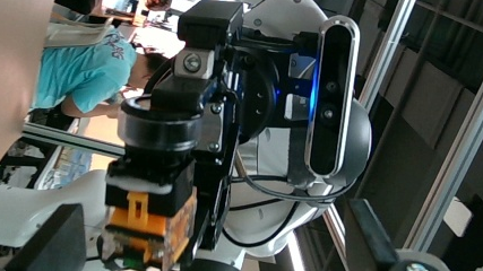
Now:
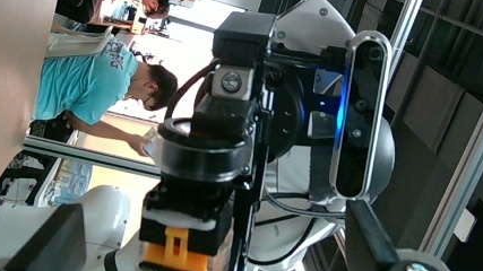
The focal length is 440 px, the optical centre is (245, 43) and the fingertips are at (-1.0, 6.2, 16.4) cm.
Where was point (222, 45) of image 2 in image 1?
[186, 29]
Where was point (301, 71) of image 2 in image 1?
[275, 56]
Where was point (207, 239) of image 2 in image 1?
[165, 202]
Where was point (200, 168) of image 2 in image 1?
[158, 139]
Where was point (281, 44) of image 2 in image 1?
[257, 31]
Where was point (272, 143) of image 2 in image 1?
[244, 124]
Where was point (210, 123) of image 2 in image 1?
[169, 99]
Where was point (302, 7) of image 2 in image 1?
out of view
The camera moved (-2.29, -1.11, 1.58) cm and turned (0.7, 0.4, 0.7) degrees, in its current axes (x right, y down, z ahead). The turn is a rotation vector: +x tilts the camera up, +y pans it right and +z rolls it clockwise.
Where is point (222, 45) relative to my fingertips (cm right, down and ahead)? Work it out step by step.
Same point in image 1: (186, 29)
Lens distortion: small
Corrected for the turn = (186, 29) rotated by (-0.7, -0.4, -0.7) degrees = (183, 35)
Parallax in x = 183 - 222 = -39 px
Pixels from centre = 183 - 245 = -62 px
Depth = (focal length · move right - pixels from centre · move ahead) / parallax = (440 · (-2.29) - (-62) · 1.58) / (-39) = (-1007.6 - (-97.96)) / (-39) = -909.64 / (-39) = 23.3 cm
Right of the camera = (x - centre x) · depth / focal length = (222 - 245) · 23.3 / 440 = -1.2 cm
Down from the camera = (y - centre y) · depth / focal length = (45 - 43) · 23.3 / 440 = 0.1 cm
From the fingertips = (right, down, depth) - fingertips = (-1.2, 0.1, 23.3) - (-1.0, 6.2, 16.4) = (-0.2, -6.1, 6.9) cm
Between the fingers? no
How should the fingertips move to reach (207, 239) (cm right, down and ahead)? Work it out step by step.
Same point in image 1: (165, 202)
Lens distortion: small
Corrected for the turn = (165, 202) rotated by (-0.7, -0.4, -0.7) degrees = (163, 209)
Parallax in x = 163 - 207 = -44 px
Pixels from centre = 163 - 245 = -82 px
Depth = (focal length · move right - pixels from centre · move ahead) / parallax = (440 · (-2.29) - (-82) · 1.58) / (-44) = (-1007.6 - (-129.56)) / (-44) = -878.04 / (-44) = 20.0 cm
Right of the camera = (x - centre x) · depth / focal length = (207 - 245) · 20.0 / 440 = -1.7 cm
Down from the camera = (y - centre y) · depth / focal length = (239 - 43) · 20.0 / 440 = 8.9 cm
From the fingertips = (right, down, depth) - fingertips = (-1.7, 8.9, 20.0) - (-1.0, 6.2, 16.4) = (-0.7, 2.7, 3.6) cm
Between the fingers? no
